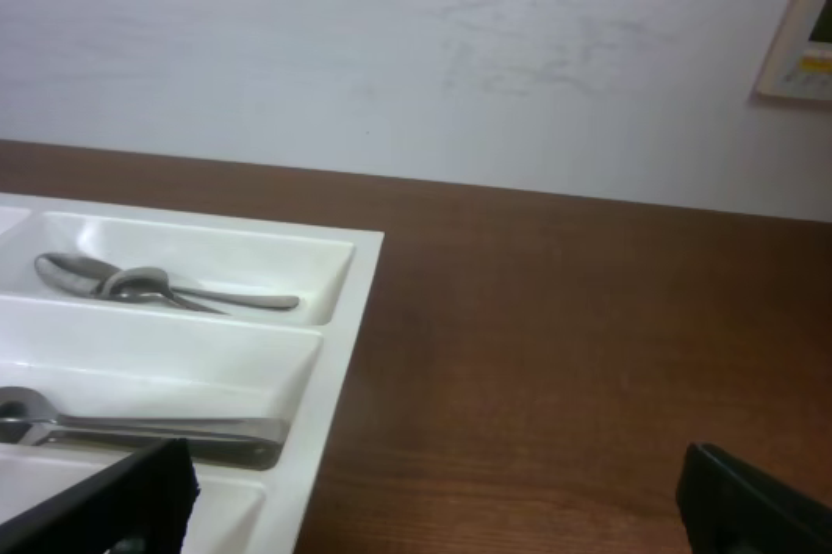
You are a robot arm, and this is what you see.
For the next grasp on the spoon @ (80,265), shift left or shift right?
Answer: left
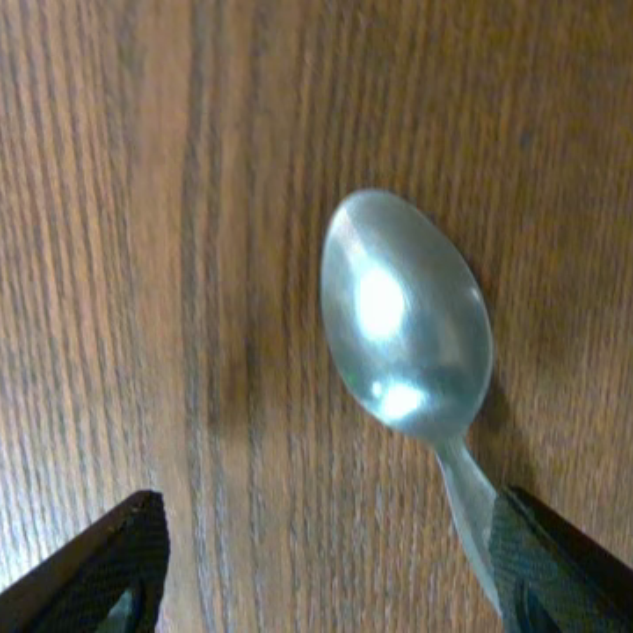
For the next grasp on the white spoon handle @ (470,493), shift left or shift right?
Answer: right
